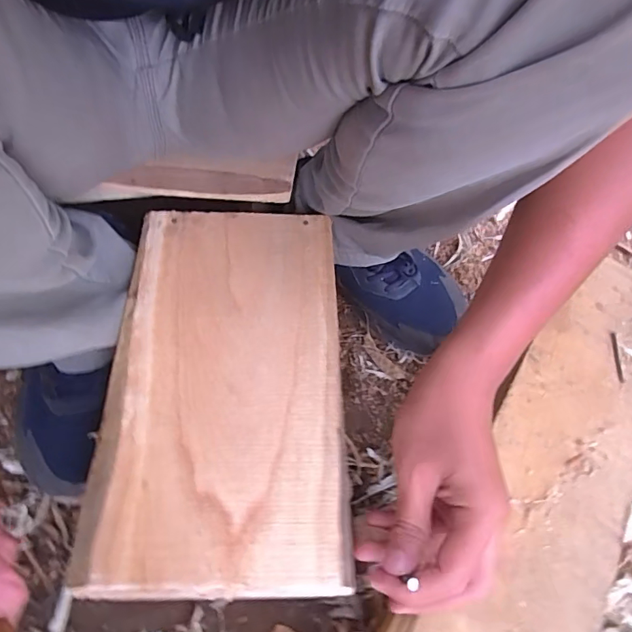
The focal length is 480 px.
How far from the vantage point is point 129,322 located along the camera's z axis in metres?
0.390

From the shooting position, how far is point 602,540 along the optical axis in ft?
1.155

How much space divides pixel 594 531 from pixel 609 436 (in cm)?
8.2

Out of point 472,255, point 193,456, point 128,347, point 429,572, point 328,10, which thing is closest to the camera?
point 328,10

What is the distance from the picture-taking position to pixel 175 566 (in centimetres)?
29.3

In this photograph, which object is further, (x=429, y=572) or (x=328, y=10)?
(x=429, y=572)

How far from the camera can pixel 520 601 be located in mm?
322

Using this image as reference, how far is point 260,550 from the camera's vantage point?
301mm

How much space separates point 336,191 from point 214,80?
123 millimetres

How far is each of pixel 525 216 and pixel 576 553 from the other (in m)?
0.242

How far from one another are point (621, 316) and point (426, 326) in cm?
18.9

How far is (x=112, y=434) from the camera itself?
13.45 inches

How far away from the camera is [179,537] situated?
11.90 inches

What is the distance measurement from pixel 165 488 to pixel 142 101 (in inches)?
11.73

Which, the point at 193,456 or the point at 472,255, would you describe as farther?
the point at 472,255

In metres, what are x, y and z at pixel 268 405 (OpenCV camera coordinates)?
(-0.035, 0.066, 0.355)

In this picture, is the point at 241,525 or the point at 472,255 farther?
the point at 472,255

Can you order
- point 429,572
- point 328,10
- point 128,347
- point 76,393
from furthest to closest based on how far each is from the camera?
point 76,393 → point 128,347 → point 429,572 → point 328,10

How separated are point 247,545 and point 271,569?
0.068ft

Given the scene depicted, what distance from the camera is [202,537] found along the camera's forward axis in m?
0.303

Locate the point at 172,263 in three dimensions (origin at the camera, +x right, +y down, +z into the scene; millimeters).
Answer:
(-127, -47, 423)

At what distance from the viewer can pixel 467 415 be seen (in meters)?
0.285

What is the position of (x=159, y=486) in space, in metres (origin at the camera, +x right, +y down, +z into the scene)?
(-0.104, 0.114, 0.319)
